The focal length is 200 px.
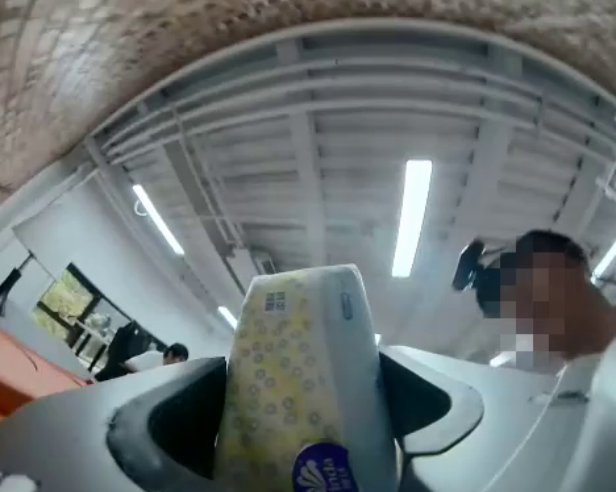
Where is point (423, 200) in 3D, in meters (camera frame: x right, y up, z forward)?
(0.907, 0.358, 1.444)

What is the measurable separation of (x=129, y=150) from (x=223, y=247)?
6.221 ft

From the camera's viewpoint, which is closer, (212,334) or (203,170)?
(203,170)

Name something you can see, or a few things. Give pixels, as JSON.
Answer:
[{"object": "box", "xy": [290, 372]}]

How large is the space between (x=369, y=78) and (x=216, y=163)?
1.87m

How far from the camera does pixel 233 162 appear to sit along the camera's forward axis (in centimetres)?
211.1

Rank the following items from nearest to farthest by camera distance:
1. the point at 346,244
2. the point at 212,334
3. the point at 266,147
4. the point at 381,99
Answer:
the point at 381,99 < the point at 266,147 < the point at 346,244 < the point at 212,334

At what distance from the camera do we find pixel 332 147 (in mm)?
1838

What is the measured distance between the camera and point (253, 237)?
2.86 m

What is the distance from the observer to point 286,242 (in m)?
2.79

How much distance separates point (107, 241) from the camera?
93.98 inches

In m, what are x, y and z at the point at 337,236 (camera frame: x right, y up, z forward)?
(0.380, 0.127, 2.532)

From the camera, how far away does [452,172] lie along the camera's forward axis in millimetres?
1723

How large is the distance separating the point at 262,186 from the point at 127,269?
2.93m

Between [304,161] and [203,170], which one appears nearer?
[304,161]

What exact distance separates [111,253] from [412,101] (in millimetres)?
4365

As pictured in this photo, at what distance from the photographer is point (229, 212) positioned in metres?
2.55

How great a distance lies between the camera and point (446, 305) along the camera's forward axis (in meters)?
2.69
